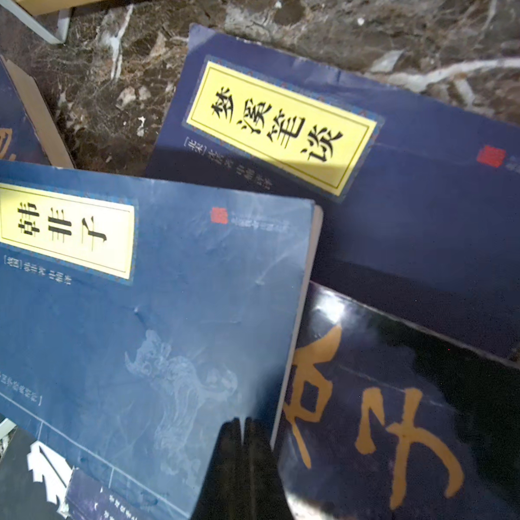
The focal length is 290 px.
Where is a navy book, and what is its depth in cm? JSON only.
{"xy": [145, 280], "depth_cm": 12.5}
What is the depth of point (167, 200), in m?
0.117
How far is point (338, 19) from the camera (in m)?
0.142
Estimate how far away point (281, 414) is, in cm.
11.3
